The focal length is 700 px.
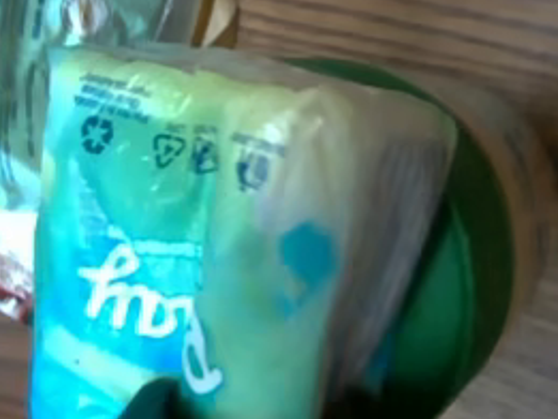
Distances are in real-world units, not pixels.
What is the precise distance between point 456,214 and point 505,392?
96 mm

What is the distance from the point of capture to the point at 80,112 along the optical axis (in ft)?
0.274

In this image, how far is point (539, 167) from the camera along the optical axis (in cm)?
14.8

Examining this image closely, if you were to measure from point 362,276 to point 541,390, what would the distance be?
0.108m

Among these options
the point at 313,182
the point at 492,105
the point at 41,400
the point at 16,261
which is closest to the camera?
the point at 313,182

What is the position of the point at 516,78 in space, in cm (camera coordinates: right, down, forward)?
(5.7, -3.2, 16.4)

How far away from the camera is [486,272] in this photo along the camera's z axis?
102 mm

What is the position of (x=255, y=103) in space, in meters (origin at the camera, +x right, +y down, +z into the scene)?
(-0.003, -0.012, 0.076)

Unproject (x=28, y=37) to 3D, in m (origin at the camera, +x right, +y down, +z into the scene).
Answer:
(-0.060, -0.041, 0.163)

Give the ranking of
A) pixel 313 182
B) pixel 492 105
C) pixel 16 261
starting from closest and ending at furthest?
pixel 313 182
pixel 492 105
pixel 16 261

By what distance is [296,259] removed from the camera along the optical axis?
0.076 m

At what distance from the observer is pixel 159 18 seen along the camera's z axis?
7.21 inches

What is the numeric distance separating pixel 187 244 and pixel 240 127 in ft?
0.050

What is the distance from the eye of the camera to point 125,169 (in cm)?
8.1

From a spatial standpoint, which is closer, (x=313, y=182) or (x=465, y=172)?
(x=313, y=182)

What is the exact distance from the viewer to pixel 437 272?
97mm

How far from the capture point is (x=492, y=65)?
0.546ft

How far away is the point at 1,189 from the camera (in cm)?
17.4

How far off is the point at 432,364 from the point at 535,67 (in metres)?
0.092

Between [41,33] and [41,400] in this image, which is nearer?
[41,400]

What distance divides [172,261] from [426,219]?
1.39 inches

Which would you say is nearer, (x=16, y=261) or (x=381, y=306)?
(x=381, y=306)
